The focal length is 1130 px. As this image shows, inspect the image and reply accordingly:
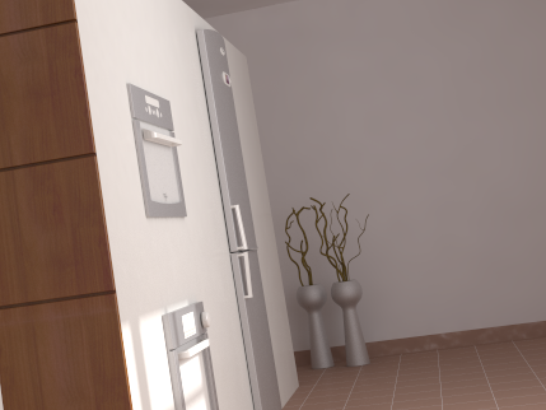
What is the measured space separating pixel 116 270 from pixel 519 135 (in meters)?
4.94

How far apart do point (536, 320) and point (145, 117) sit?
14.7ft

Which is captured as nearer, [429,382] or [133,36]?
[133,36]

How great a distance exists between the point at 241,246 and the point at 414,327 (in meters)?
2.82

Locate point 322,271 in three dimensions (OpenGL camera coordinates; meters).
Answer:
(0.33, -0.45, -7.88)

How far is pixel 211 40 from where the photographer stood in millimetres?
5337

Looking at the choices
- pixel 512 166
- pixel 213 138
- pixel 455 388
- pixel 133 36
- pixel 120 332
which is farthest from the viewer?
pixel 512 166

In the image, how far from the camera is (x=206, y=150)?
5056 millimetres

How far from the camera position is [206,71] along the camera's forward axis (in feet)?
17.2

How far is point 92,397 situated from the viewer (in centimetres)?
323

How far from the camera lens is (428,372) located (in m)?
6.70

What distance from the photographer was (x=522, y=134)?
7.72 m

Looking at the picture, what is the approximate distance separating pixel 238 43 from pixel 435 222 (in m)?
1.83

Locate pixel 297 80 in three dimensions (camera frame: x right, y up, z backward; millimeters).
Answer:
(167, 867, -7916)

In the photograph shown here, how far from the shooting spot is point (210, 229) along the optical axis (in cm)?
485

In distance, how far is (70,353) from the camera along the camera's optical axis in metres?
3.24

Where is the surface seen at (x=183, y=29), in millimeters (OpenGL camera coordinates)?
(-393, 776, -4967)

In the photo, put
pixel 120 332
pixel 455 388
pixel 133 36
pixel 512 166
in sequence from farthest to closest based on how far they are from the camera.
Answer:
pixel 512 166 → pixel 455 388 → pixel 133 36 → pixel 120 332

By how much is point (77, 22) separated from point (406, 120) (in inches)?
188

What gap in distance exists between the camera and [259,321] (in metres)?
5.36

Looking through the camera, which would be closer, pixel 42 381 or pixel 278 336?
pixel 42 381

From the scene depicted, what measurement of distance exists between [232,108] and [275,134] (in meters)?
2.40

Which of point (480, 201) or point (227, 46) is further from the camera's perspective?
point (480, 201)
